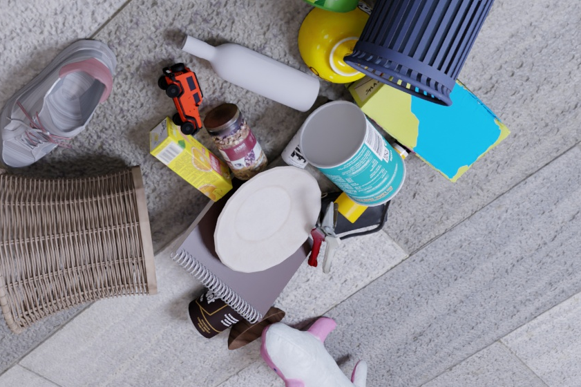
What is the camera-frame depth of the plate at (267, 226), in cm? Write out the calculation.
Edges: (217, 219), (317, 219)
Physical size across the view ≈ 15.4 cm
Size in the image = 317 − 217 = 100 px
Focal length ≈ 630 px
Distance from the camera = focal length × physical size ÷ size in the image = 630 × 15.4 ÷ 100 = 97.0 cm
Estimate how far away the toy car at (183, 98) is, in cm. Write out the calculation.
Edges: (170, 65), (197, 131)
Physical size across the view ≈ 9.9 cm
Size in the image = √((197 − 170)² + (131 − 65)²) = 71 px
Distance from the camera = focal length × physical size ÷ size in the image = 630 × 9.9 ÷ 71 = 87.8 cm
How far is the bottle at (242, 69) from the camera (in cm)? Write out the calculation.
Edges: (183, 41), (316, 98)
Physical size across the view ≈ 19.8 cm
Size in the image = √((316 − 183)² + (98 − 41)²) = 145 px
Distance from the camera = focal length × physical size ÷ size in the image = 630 × 19.8 ÷ 145 = 86.0 cm
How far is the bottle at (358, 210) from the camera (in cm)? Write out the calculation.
Edges: (402, 146), (342, 215)
Physical size across the view ≈ 14.1 cm
Size in the image = √((402 − 342)² + (215 − 146)²) = 91 px
Distance from the camera = focal length × physical size ÷ size in the image = 630 × 14.1 ÷ 91 = 97.6 cm
